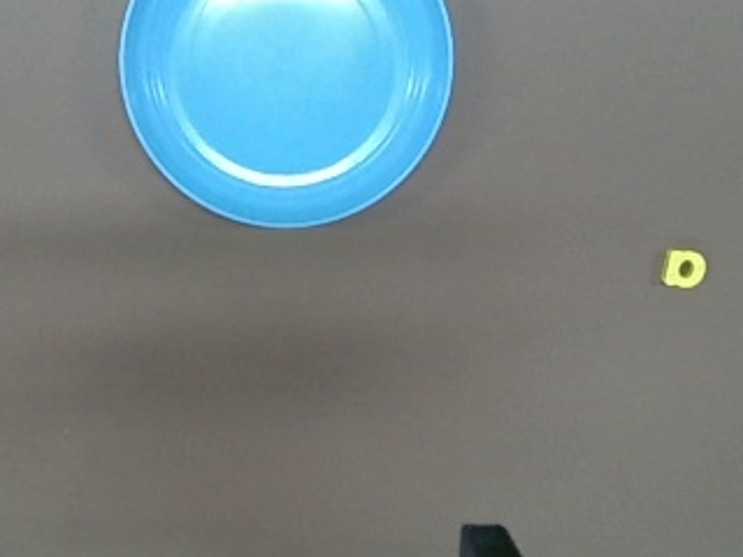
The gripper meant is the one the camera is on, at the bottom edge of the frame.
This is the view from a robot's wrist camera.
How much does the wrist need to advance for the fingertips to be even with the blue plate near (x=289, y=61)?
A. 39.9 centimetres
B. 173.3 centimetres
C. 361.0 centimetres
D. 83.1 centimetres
A.
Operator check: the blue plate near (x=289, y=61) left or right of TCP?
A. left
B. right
B.
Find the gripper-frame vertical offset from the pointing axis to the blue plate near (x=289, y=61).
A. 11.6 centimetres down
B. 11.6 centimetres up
B.
